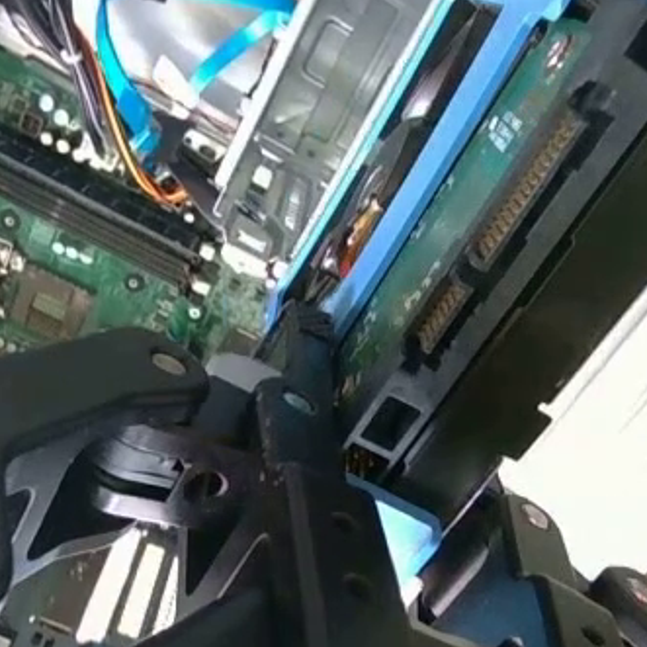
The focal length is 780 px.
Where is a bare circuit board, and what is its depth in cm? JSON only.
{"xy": [444, 233], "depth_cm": 11.9}
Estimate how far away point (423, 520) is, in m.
0.124
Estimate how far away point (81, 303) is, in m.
0.453
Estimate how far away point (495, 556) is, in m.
0.119
